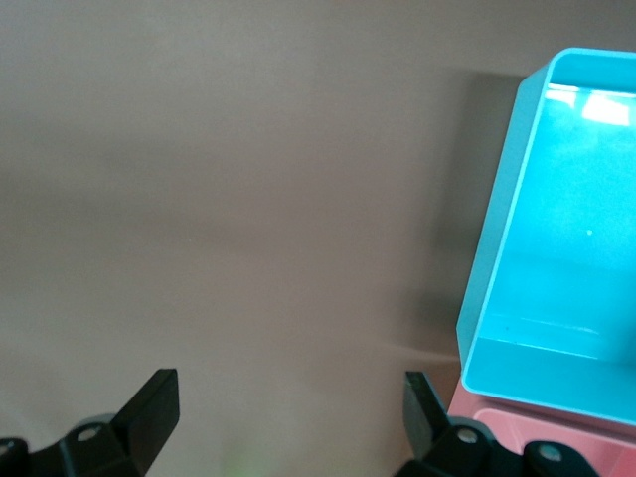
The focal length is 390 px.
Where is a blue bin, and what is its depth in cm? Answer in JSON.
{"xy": [547, 327], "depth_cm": 45.9}
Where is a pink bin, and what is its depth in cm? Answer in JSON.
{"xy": [612, 459], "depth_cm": 49.3}
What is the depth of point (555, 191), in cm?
41.2
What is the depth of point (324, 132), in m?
0.430
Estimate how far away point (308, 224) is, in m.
0.465
